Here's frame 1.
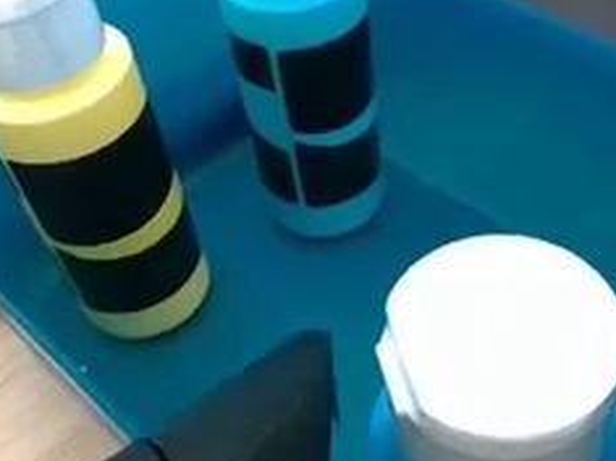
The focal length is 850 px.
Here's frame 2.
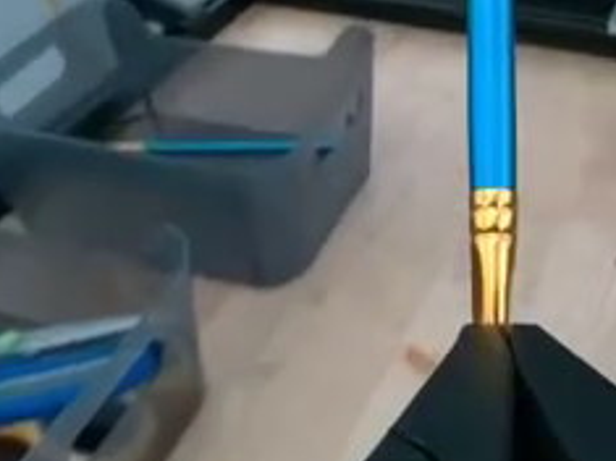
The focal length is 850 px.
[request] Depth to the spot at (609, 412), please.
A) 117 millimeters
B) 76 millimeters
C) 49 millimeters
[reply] B) 76 millimeters
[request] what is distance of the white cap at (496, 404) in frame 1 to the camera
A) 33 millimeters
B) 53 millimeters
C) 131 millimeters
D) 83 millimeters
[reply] D) 83 millimeters
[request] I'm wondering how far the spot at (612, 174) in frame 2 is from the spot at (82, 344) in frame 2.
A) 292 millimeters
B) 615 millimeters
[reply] A) 292 millimeters
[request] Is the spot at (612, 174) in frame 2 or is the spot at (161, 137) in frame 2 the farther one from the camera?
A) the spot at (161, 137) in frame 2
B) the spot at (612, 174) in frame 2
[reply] A) the spot at (161, 137) in frame 2
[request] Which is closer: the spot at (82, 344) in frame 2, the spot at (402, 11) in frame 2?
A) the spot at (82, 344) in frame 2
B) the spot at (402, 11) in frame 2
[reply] A) the spot at (82, 344) in frame 2
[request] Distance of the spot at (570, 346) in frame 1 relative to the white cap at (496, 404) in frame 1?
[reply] 11 millimeters.
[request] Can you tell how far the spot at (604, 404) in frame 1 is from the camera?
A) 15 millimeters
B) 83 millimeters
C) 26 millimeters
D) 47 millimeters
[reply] B) 83 millimeters
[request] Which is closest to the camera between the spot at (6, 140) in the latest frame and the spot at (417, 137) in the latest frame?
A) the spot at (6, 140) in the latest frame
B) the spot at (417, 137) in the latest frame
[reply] A) the spot at (6, 140) in the latest frame
